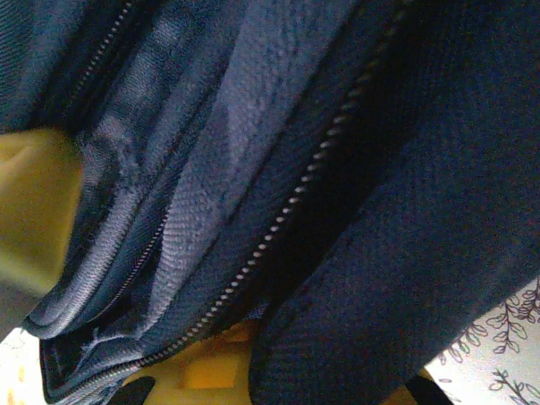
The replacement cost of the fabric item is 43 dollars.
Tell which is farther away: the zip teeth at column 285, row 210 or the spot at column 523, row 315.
spot at column 523, row 315

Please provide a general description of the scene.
The photo is a close-up view of a dark blue fabric item with several zippered compartments, which resembles a bag or case. Yellow parts appear at the left and bottom edges of the view. Beneath the item, a white surface with a dark leafy pattern can be seen.

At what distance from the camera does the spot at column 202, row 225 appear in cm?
7.0

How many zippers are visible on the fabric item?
There are three zippers visible.

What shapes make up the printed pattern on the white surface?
Leafy sprigs with curving stems.

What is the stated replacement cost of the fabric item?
The stated replacement cost is 43 dollars.

